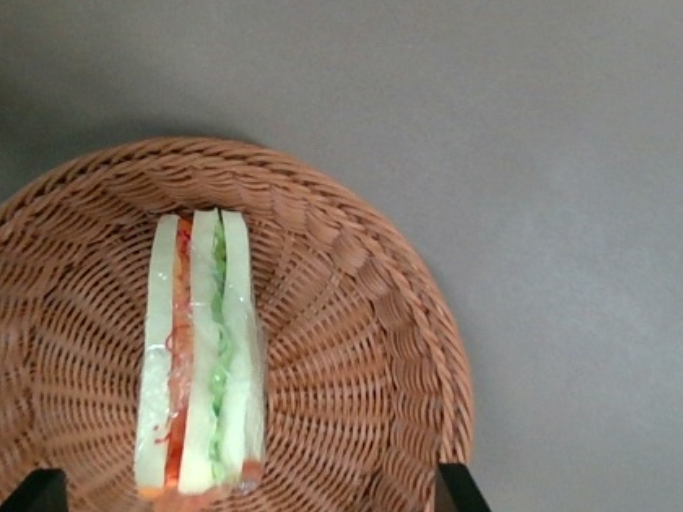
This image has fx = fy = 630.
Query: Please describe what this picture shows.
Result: A wrapped sandwich with white bread and red and green fillings rests in a round brown wicker basket on a plain grey surface.
Query: How far is the basket near 350,408 away from the sandwich near 197,351 in centimeters?
Result: 11.9 cm
Query: camera to the sandwich near 197,351 longer than camera to the basket near 350,408?
Result: no
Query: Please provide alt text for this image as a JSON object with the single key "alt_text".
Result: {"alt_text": "A plastic-wrapped sandwich lying in a round woven basket on a grey surface, seen from above."}
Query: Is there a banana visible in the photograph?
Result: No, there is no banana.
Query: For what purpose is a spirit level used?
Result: A spirit level is used to check whether a surface is perfectly horizontal or vertical.
